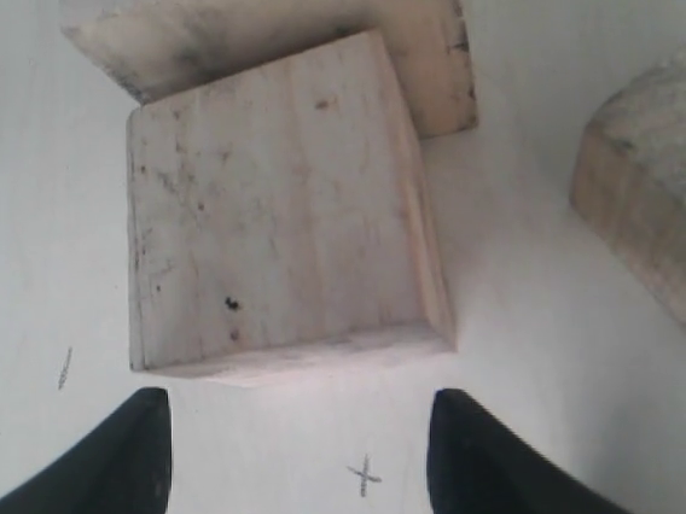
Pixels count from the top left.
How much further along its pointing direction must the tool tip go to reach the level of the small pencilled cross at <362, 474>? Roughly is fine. ~3 centimetres
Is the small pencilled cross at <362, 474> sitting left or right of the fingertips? Right
